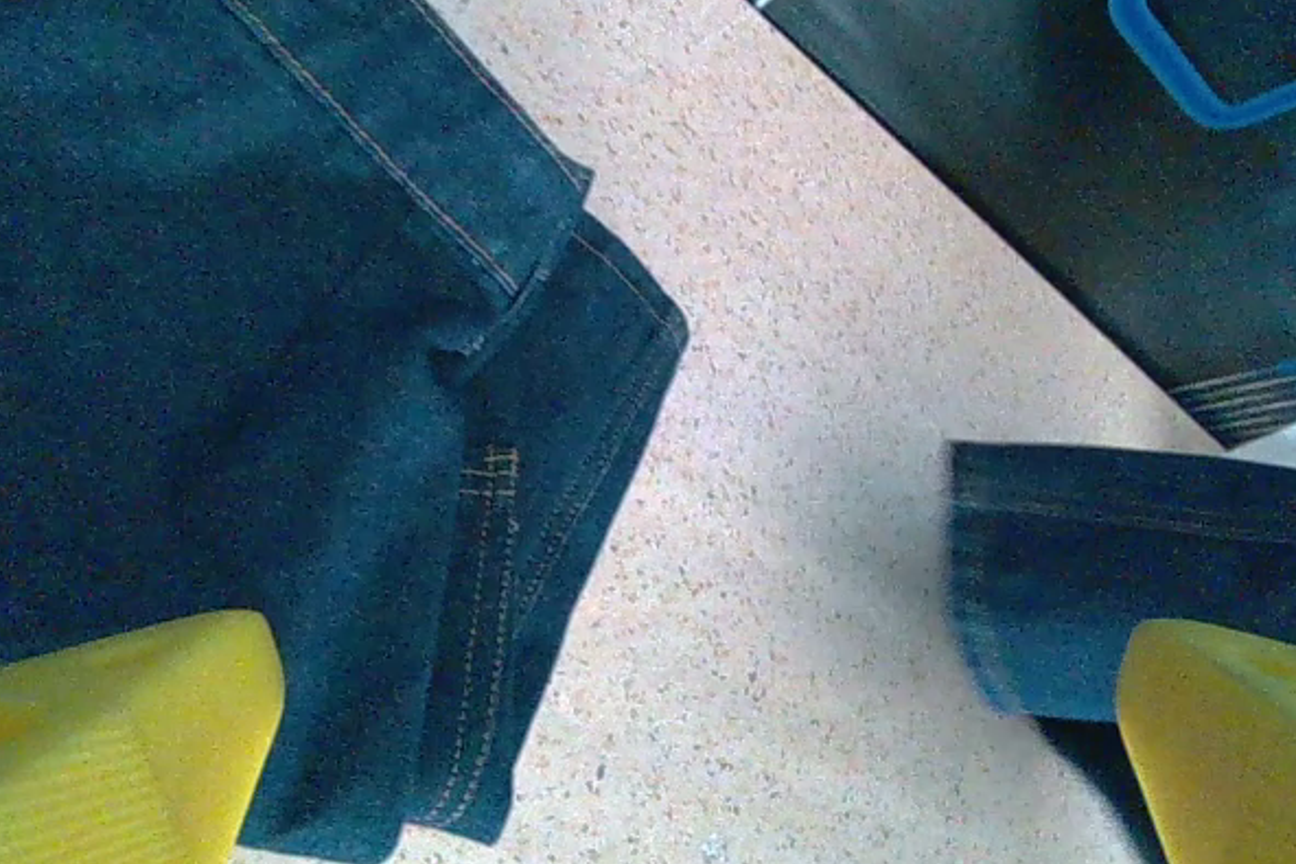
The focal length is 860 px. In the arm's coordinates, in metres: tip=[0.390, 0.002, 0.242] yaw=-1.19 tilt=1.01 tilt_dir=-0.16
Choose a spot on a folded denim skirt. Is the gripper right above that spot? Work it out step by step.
Folded denim skirt: at (268, 309)
Spot straight below the gripper: (310, 650)
Gap right in the image ≈ -0.021 m
Gap up in the image ≈ 0.084 m
Image right, in the arm's axes = (cos(yaw), sin(yaw)) = (cos(-1.19), sin(-1.19)) = (0.372, -0.928)
Image up, in the arm's axes = (-sin(yaw), cos(yaw)) = (0.928, 0.372)
Move = gap right × image right + gap up × image up = -0.021 × (0.372, -0.928) + 0.084 × (0.928, 0.372) = (0.070, 0.051) m
Target = tip + move = (0.390, 0.002) + (0.070, 0.051) = (0.460, 0.053) m
Distance to move = √(0.070² + 0.051²) = 0.087 m
Lined up (within 0.02 m)? 0.087 ≥ 0.02, so no
